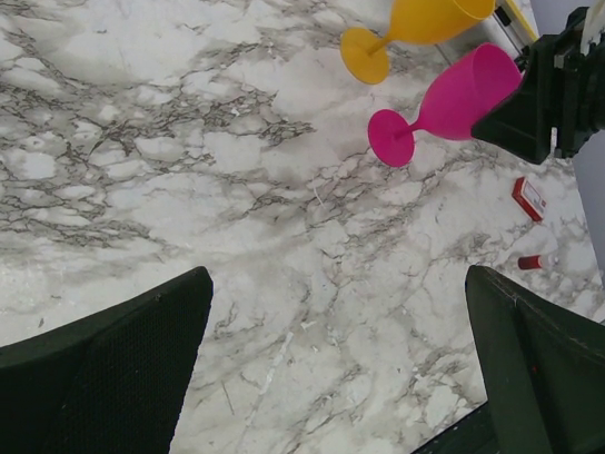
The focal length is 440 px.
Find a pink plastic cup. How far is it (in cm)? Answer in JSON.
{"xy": [491, 73], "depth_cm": 45.0}
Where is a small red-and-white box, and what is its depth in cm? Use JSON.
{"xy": [525, 194], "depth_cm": 68.1}
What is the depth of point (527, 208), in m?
0.69
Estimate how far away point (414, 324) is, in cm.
52.1
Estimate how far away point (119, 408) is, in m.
0.09
